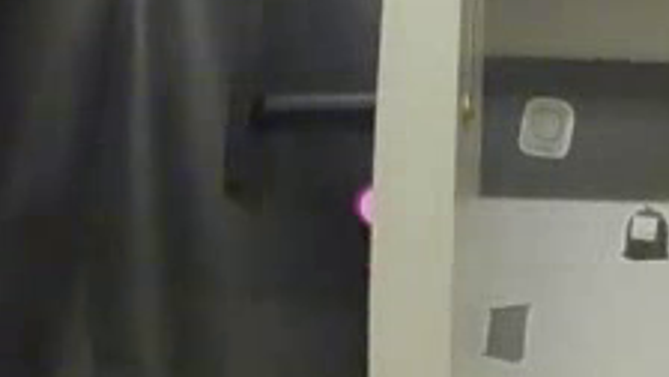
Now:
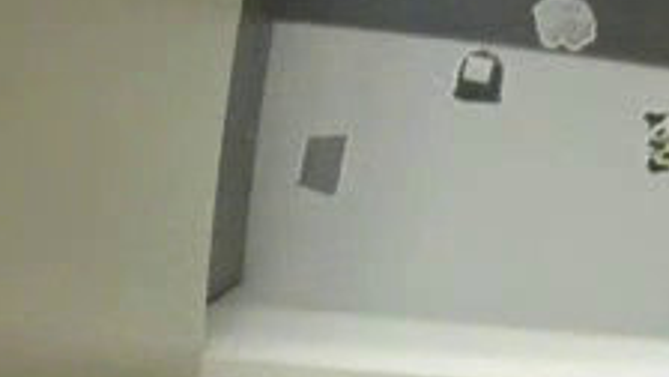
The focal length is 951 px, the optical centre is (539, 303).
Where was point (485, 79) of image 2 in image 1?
[652, 236]
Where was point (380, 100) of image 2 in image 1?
[556, 266]
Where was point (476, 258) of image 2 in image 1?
out of view
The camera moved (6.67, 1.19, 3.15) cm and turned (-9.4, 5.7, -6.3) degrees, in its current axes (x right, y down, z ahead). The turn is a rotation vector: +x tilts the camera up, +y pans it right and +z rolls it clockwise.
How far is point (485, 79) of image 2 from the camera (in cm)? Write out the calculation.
Match in image 1: (652, 236)
Lens distortion: too large to triangulate
Depth ≈ 65.3 cm
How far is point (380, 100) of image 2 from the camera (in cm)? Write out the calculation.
Match in image 1: (556, 266)
Lens distortion: too large to triangulate
Depth ≈ 64.5 cm
